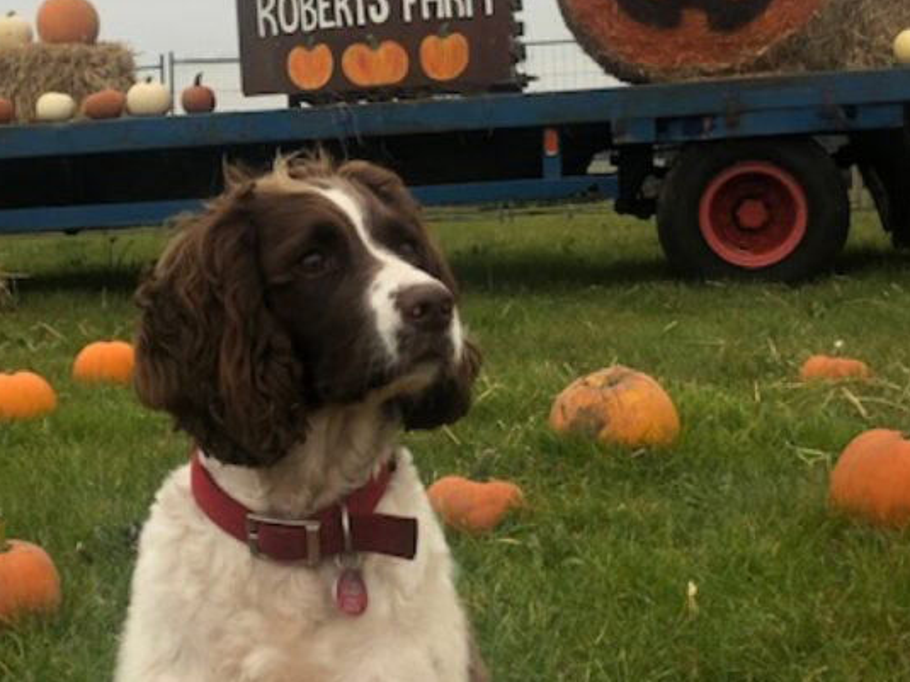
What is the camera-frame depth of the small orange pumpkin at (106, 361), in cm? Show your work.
Edges: (73, 362), (133, 361)
Actual size parallel to the image plane ≈ 29.0 cm
Size in the image = √((133 − 73)² + (362 − 361)²) = 60 px
Focal length ≈ 1380 px
Depth = focal length × actual size / size in the image = 1380 × 29.0 / 60 = 667.0 cm
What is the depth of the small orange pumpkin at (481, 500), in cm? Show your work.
Edges: (427, 493), (523, 501)
Actual size parallel to the image plane ≈ 27.9 cm
Size in the image = √((523 − 427)² + (501 − 493)²) = 96 px
Depth = focal length × actual size / size in the image = 1380 × 27.9 / 96 = 401.1 cm
